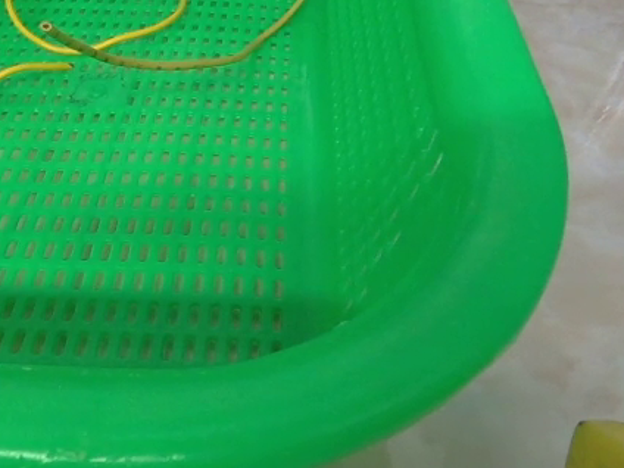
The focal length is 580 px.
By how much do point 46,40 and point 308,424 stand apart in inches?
10.11

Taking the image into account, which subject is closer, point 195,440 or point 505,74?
point 195,440

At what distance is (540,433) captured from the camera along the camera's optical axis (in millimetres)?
171

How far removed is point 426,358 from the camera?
81mm

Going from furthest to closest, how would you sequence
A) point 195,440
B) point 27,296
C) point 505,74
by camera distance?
1. point 27,296
2. point 505,74
3. point 195,440

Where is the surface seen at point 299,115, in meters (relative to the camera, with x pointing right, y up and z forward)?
(-0.005, 0.050, 0.244)

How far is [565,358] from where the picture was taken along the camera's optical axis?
187 mm

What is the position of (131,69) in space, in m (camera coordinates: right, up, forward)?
(-0.082, 0.075, 0.260)

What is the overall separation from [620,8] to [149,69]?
0.875ft

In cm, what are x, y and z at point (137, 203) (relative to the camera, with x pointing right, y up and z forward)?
(-6.4, 1.1, 21.1)

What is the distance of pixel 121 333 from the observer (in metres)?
0.176

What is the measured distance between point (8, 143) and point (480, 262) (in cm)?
20.2

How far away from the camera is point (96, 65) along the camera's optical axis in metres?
0.259

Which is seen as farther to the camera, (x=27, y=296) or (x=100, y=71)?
(x=100, y=71)

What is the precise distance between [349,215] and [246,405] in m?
0.122

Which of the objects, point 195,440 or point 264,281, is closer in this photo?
point 195,440

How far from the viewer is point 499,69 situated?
0.382ft

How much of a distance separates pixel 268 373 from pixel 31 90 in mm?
219

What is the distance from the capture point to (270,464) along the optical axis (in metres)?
0.070

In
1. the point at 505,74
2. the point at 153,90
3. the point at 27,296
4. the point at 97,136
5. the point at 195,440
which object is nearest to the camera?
the point at 195,440

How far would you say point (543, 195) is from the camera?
95 mm

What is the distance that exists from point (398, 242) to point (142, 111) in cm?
14.6

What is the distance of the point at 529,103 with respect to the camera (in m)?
0.107
